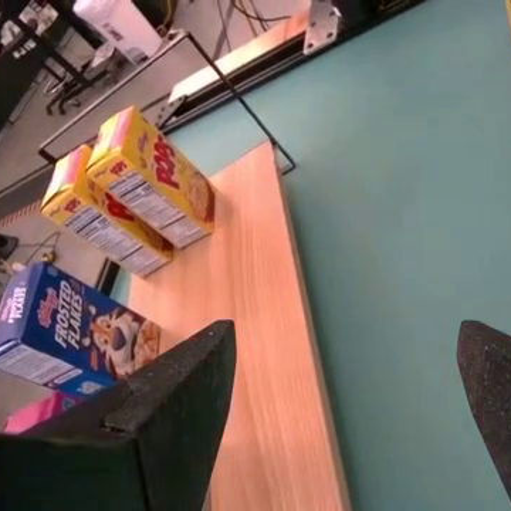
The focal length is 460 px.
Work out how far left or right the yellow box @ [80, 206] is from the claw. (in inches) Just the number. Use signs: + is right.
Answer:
-8
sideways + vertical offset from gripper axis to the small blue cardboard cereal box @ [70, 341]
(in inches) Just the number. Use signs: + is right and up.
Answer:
[-7, -4]
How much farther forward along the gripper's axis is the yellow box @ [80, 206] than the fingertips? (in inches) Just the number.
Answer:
12
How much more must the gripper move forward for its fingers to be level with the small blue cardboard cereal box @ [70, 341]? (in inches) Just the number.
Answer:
8
